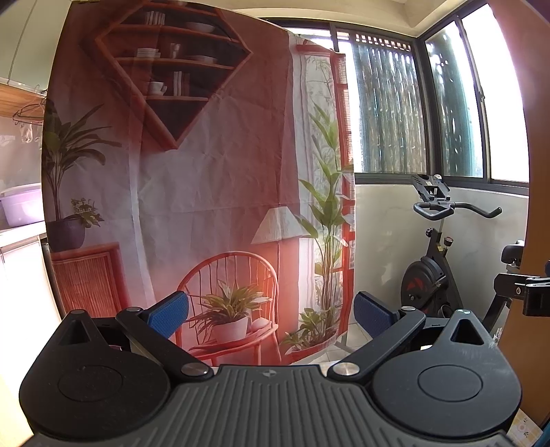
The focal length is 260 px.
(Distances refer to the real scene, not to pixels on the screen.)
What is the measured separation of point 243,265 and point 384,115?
1563mm

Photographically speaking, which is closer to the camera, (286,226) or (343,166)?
(286,226)

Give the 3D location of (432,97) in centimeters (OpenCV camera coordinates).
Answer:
(124.9, -105.2, 149.0)

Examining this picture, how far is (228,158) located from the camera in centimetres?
77.2

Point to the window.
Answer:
(388, 113)

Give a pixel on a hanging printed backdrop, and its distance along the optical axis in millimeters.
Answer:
[193,193], 723 millimeters

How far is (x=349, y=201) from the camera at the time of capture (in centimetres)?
116.2

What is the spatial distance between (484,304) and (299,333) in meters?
1.07

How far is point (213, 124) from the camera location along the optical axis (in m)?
0.72

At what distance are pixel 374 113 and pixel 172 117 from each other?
1.53m

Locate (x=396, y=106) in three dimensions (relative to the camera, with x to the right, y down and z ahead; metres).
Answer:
(0.959, -0.966, 1.610)

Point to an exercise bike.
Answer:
(433, 268)

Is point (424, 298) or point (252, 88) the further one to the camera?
point (424, 298)

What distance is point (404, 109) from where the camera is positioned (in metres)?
1.61

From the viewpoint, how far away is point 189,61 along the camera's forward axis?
63.4 cm

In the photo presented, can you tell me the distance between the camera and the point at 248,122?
0.79 meters

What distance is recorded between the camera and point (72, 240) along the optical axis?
52.1 centimetres

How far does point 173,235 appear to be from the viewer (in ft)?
2.31

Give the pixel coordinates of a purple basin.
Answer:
(21, 206)

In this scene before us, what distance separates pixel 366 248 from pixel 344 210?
22.45 inches

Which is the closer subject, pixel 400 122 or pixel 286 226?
pixel 286 226
